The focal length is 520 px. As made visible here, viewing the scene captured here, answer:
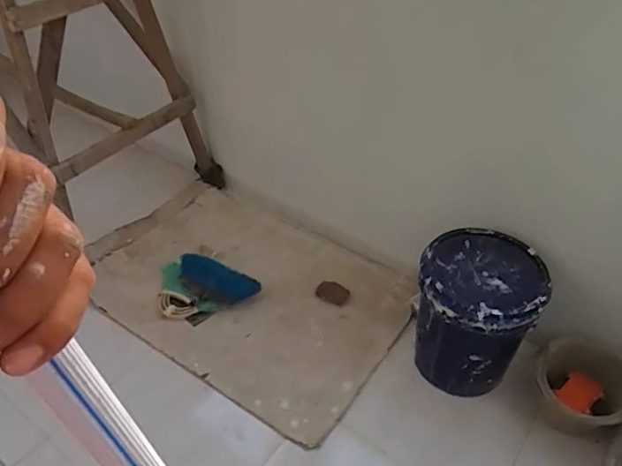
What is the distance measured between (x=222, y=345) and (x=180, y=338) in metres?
0.14

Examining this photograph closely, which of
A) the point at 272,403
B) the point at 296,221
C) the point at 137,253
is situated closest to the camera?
the point at 272,403

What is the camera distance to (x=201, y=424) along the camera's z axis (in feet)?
4.51

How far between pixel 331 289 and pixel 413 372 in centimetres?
39.3

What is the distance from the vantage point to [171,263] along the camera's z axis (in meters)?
1.76

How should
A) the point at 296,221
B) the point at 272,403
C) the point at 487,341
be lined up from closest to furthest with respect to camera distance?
the point at 487,341 → the point at 272,403 → the point at 296,221

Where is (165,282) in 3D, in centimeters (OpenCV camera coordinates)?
(-47.5, 16.3, 169.7)

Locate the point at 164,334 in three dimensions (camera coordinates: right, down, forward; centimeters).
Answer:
(-44.8, 31.0, 159.3)

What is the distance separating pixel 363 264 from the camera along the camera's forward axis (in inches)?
70.66

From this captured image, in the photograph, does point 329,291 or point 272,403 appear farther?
point 329,291

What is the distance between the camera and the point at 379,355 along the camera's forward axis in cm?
153.4

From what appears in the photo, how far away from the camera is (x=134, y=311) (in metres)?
1.63

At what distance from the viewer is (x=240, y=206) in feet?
6.68

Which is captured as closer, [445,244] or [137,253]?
[445,244]

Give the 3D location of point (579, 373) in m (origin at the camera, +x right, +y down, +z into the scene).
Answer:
(0.721, 0.379, 1.396)

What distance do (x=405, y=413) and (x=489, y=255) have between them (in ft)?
1.53

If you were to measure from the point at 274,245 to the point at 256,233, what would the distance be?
0.10 meters

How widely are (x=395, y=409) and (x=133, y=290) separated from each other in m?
0.90

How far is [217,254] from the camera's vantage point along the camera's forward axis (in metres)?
1.82

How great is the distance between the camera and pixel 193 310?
1.62m

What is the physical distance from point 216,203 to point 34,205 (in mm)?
1902

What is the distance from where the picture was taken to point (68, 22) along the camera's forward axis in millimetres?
1437

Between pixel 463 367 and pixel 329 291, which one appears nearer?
pixel 463 367
